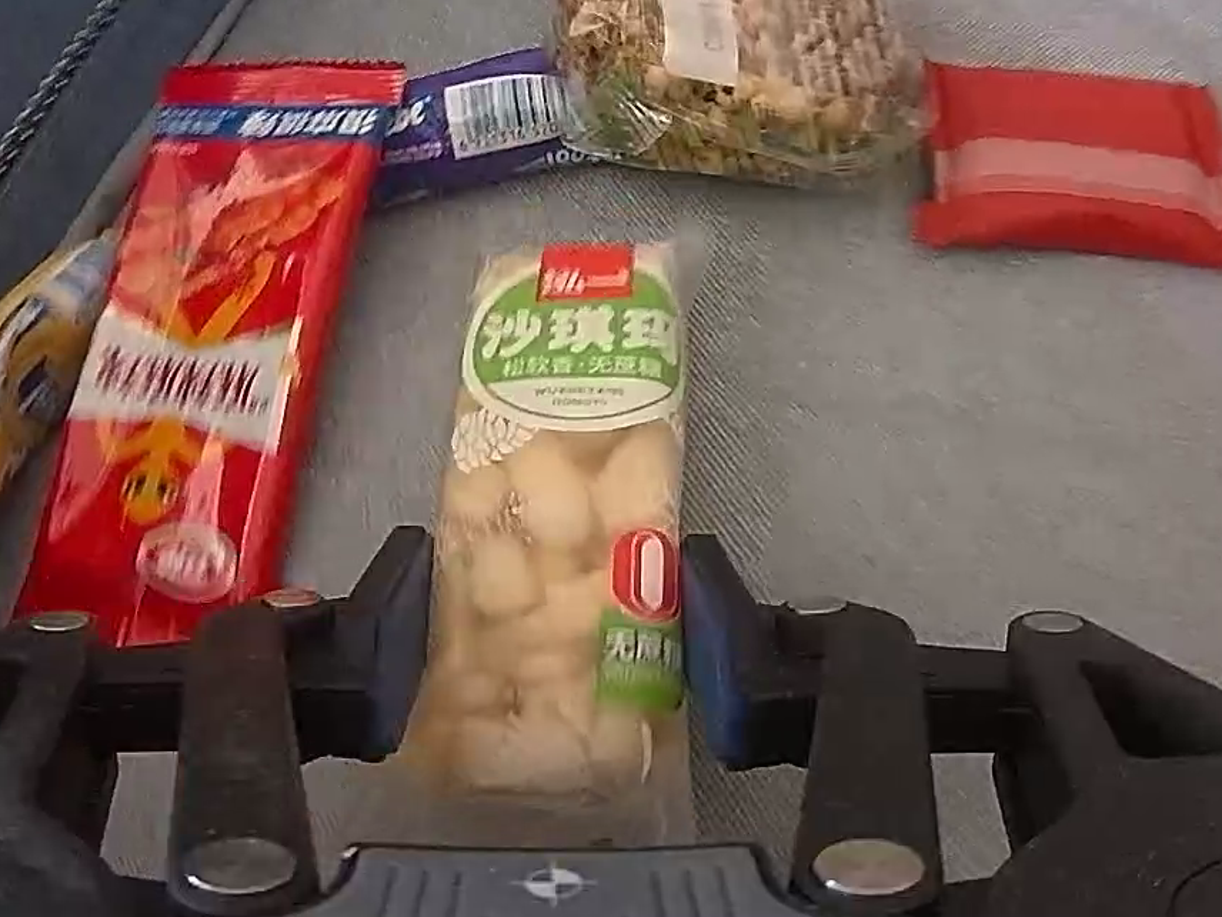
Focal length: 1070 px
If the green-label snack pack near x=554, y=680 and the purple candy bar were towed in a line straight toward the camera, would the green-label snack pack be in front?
yes
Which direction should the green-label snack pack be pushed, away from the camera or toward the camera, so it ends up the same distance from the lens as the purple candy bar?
away from the camera
